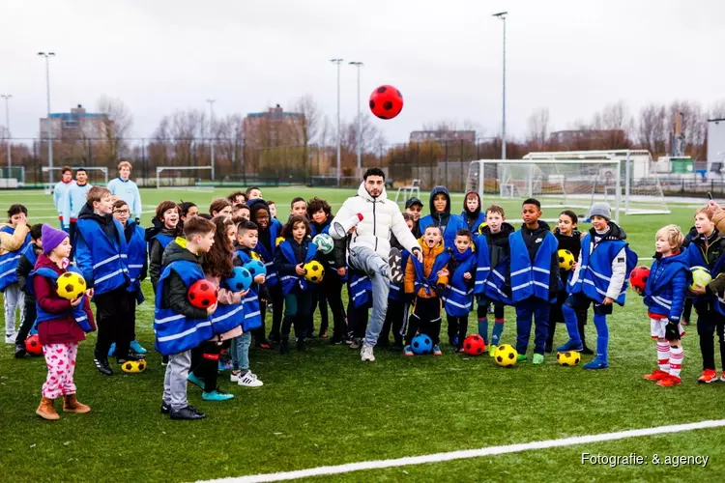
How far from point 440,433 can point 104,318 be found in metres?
3.75

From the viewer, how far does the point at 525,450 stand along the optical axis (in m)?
5.43

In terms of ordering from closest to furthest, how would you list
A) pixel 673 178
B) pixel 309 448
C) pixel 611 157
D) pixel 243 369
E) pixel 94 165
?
1. pixel 309 448
2. pixel 243 369
3. pixel 611 157
4. pixel 673 178
5. pixel 94 165

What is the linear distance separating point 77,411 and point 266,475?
225 centimetres

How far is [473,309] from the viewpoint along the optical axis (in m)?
11.2

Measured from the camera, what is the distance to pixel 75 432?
586 cm

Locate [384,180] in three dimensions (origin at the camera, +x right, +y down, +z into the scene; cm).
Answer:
(25, -70, 853)

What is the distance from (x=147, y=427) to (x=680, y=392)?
187 inches

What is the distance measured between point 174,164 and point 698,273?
69428 mm

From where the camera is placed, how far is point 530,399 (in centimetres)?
671

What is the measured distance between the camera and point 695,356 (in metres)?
8.31

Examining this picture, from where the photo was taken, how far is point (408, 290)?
27.5ft

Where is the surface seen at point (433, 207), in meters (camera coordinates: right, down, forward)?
(0.88, -0.42, 9.21)

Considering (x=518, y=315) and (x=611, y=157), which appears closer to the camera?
(x=518, y=315)

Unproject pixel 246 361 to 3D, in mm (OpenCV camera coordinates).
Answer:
(-1126, 1173, 7289)

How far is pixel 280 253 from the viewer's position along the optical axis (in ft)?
27.8

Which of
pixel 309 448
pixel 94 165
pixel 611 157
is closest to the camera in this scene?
pixel 309 448

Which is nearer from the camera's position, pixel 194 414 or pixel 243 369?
pixel 194 414

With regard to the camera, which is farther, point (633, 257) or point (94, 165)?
point (94, 165)

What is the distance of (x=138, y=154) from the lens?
71375mm

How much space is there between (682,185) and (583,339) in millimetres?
45805

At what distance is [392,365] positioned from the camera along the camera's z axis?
26.2 feet

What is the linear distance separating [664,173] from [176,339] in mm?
60732
